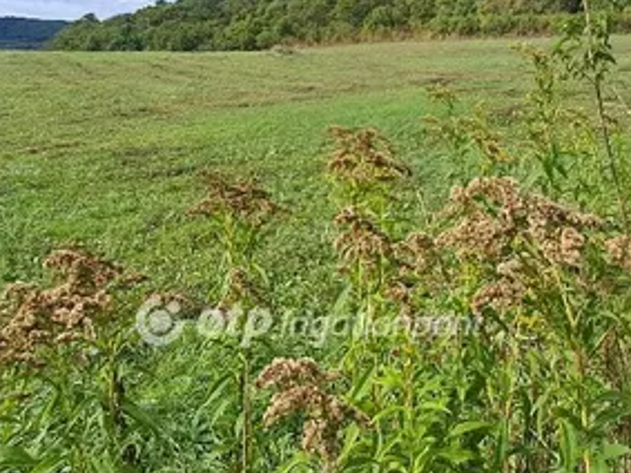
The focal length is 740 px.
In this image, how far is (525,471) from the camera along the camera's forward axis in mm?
2551

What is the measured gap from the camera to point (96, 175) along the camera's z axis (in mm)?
14117

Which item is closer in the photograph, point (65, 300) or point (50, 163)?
point (65, 300)

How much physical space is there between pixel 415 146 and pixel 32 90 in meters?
21.8

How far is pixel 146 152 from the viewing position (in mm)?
16486

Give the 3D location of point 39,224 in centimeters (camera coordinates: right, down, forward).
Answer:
(-395, -20, 1054)

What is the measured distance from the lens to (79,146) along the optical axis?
17909 mm

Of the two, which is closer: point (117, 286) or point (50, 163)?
point (117, 286)

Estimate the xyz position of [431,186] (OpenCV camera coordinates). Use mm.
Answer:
(1607, -721, 10232)

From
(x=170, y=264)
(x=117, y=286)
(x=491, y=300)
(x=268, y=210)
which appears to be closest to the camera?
(x=491, y=300)

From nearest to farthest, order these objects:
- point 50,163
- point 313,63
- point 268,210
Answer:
point 268,210 < point 50,163 < point 313,63

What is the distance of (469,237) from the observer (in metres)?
2.03

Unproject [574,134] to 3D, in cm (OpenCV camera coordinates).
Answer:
(131, -52, 370)

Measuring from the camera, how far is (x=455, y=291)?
8.01 feet

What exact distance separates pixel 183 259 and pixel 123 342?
20.9 ft

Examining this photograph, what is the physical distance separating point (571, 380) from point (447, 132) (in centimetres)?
216

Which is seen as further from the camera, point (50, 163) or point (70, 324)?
point (50, 163)

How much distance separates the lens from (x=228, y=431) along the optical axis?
10.6 ft

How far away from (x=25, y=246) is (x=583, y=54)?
27.1 feet

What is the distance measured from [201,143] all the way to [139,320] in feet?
50.6

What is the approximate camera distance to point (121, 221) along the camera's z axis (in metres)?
10.5

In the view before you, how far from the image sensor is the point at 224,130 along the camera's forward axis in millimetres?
19107

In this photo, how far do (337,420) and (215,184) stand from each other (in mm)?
1053
